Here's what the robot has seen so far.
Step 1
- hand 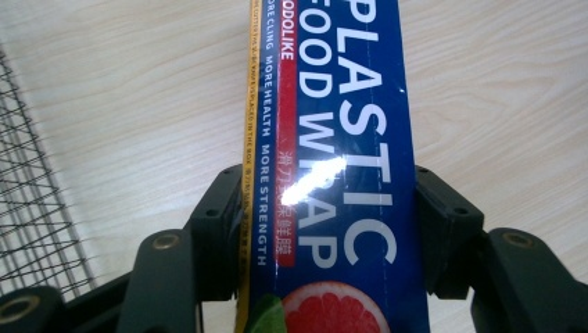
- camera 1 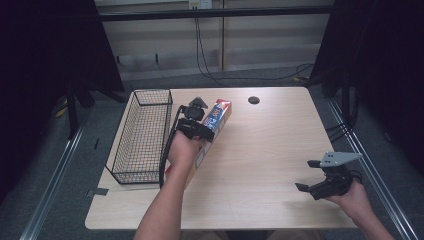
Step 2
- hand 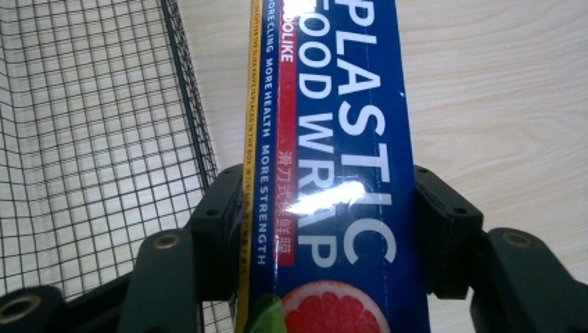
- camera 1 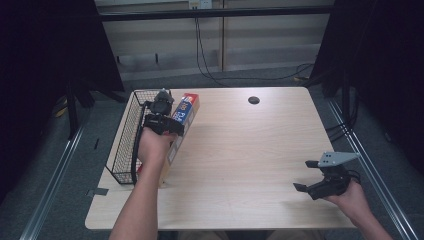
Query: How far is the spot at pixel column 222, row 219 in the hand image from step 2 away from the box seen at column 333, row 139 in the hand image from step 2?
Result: 3.9 cm.
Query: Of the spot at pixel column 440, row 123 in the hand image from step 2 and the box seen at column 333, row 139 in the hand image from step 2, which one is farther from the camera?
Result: The spot at pixel column 440, row 123 in the hand image from step 2.
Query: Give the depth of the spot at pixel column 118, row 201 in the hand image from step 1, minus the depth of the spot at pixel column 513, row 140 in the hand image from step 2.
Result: -6.6 cm.
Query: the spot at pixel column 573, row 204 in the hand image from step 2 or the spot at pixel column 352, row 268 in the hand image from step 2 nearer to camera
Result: The spot at pixel column 352, row 268 in the hand image from step 2.
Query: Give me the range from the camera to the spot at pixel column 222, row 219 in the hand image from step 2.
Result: 7.1 cm.
